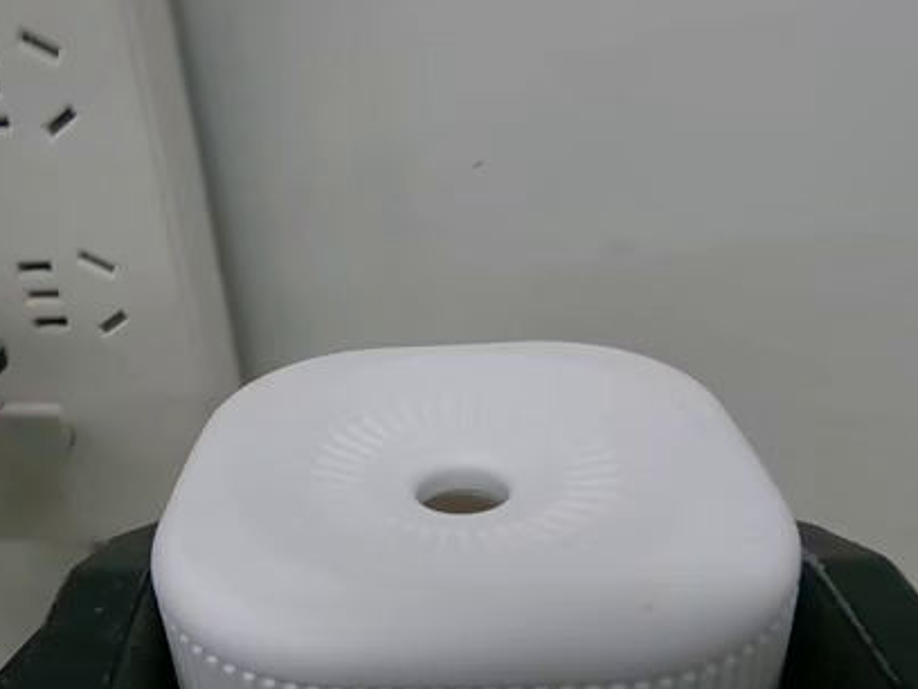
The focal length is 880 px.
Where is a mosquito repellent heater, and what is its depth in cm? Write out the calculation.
Position in the image: (480, 582)
Endpoints: (176, 664), (779, 664)
Size in the image = 779 - 176 = 603 px
Actual size ≈ 4.9 cm
Distance from the camera = focal length · actual size / size in the image = 880 · 4.9 / 603 = 7.2 cm
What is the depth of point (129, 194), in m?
0.180
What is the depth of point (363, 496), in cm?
7.7
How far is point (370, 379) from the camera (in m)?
0.099
